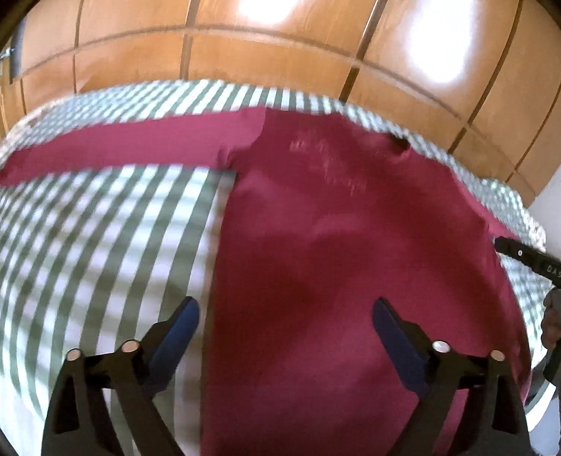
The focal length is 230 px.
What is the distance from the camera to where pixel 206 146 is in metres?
0.232

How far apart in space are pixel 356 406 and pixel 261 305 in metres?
0.090

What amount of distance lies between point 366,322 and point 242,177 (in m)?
0.158

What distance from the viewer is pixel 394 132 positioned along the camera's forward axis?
0.434 metres

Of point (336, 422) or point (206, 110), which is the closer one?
point (336, 422)

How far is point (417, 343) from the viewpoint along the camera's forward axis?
67 mm

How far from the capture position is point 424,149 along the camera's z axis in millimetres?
430

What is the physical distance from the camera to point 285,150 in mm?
251

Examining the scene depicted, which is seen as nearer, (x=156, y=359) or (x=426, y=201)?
(x=156, y=359)

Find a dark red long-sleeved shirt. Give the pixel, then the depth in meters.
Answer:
(323, 232), 0.187 meters

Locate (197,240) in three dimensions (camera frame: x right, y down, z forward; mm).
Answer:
(-60, 9, 159)

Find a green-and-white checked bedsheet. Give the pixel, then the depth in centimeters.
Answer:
(101,232), 14.1 centimeters

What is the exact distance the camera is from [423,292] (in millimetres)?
172

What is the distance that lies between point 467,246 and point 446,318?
0.462ft

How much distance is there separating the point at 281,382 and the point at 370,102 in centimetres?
56.6

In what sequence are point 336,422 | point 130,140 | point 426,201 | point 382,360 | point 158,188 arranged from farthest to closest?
point 426,201 → point 130,140 → point 158,188 → point 382,360 → point 336,422

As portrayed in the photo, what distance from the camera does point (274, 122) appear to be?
0.933ft

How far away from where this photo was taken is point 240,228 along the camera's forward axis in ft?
0.558

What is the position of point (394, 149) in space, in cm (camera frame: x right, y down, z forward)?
(18.6, -13.2, 33.1)
